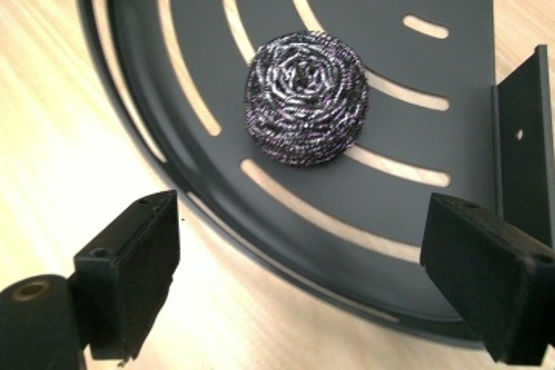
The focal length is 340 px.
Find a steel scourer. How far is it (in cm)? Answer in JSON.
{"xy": [307, 96], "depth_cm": 14.5}
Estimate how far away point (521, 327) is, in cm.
6.4
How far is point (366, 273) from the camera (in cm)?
16.7
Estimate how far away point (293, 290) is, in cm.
17.3
